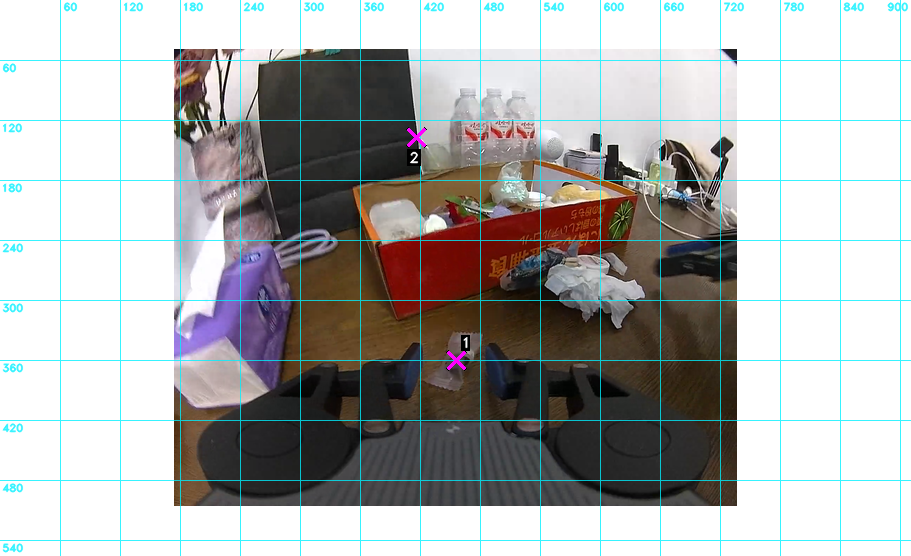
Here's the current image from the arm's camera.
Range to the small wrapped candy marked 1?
About 17.2 centimeters

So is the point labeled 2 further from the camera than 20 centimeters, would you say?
Yes

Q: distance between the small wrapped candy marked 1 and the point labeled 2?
About 36.1 centimeters

